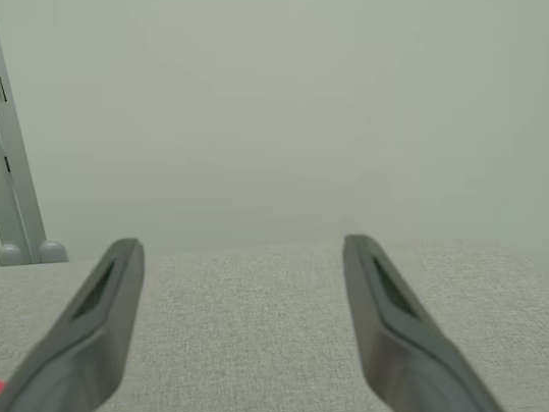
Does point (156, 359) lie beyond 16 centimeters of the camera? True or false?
True
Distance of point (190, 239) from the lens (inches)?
32.3 inches
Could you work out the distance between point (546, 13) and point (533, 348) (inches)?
24.5 inches
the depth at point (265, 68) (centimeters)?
73.9 centimeters
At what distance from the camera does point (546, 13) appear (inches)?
30.9 inches
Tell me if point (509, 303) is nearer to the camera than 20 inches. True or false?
True
